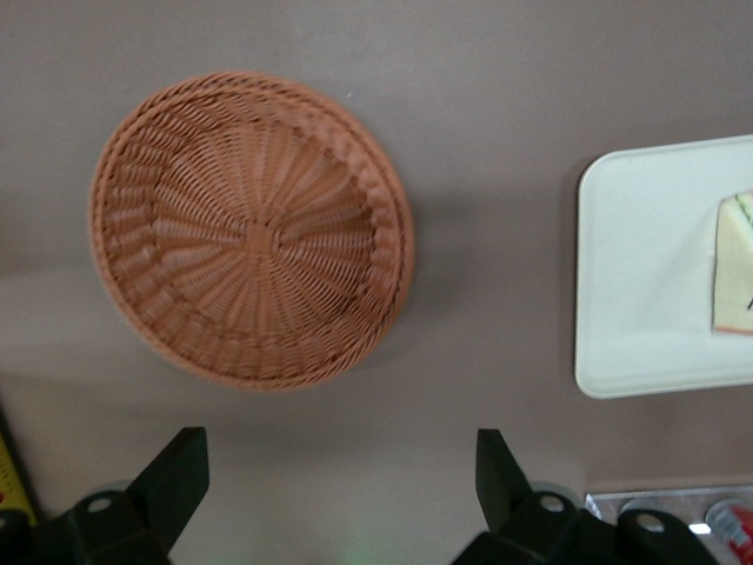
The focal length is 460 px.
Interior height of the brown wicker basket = 5cm
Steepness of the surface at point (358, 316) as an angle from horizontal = 54°
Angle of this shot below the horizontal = 71°
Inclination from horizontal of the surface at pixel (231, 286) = 1°
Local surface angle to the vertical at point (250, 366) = 35°
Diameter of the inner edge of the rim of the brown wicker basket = 27cm
